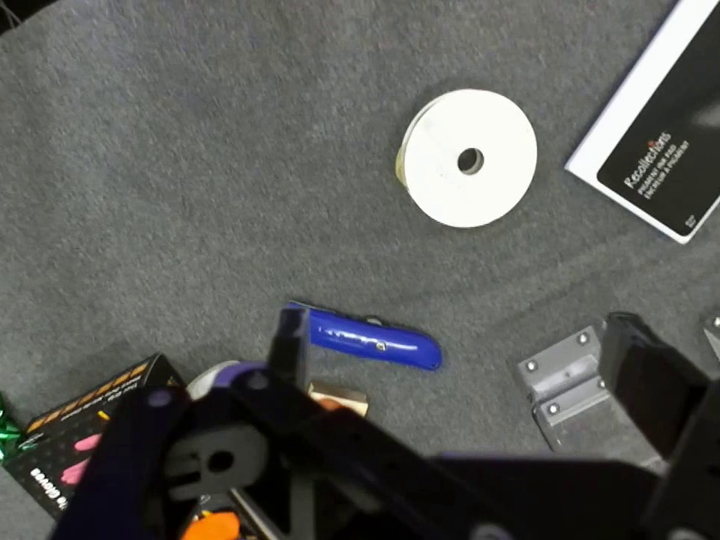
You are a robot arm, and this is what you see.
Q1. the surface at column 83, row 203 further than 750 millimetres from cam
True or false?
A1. False.

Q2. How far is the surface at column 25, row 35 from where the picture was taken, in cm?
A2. Roughly 38.3 centimetres.

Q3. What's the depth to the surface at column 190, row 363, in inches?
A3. Roughly 18.8 inches.

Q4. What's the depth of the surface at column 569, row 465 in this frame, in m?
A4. Roughly 0.095 metres.

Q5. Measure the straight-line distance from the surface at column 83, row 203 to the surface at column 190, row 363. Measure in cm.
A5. Roughly 15.7 centimetres.

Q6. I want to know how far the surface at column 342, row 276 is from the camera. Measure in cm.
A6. Roughly 46.3 centimetres.

